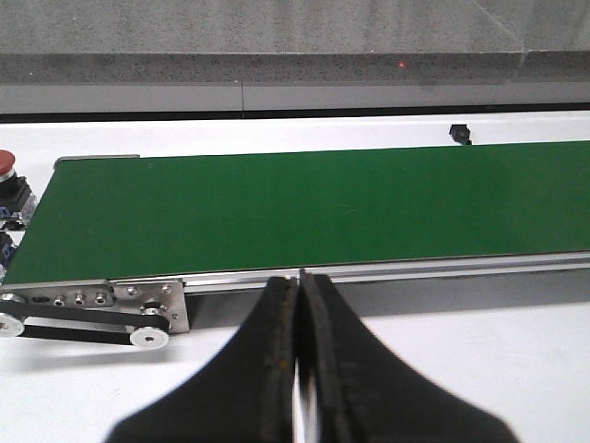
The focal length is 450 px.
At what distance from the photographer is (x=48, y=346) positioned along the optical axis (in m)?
0.37

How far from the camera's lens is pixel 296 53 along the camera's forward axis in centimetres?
56.9

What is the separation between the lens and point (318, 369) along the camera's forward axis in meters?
0.08

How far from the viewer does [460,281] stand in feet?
1.41

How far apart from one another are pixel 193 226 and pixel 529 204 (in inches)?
11.68

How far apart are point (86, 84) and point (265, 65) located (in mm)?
230

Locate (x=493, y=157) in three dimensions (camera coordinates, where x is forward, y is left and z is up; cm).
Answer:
(46.0, -20.0, 4.4)

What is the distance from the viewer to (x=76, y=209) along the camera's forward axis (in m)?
0.39

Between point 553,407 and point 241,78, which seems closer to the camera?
point 553,407

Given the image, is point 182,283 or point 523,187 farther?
point 523,187

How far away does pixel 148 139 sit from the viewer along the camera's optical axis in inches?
23.09

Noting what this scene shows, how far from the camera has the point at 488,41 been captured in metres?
0.61

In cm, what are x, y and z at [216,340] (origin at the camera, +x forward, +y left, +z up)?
(37.7, 6.6, -11.5)

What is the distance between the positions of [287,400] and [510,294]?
0.41 metres

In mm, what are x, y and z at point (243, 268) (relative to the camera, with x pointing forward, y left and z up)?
(345, 40, -51)

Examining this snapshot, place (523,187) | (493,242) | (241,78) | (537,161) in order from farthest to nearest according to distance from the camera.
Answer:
1. (241,78)
2. (537,161)
3. (523,187)
4. (493,242)

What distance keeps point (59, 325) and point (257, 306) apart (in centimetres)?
29.9

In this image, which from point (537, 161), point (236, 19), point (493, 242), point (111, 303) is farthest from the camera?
point (236, 19)

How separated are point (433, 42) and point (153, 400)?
53.2 centimetres

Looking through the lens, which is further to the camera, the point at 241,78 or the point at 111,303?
the point at 241,78

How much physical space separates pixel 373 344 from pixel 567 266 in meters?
0.36

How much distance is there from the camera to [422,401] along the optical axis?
6.4cm

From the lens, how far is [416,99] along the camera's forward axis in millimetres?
647
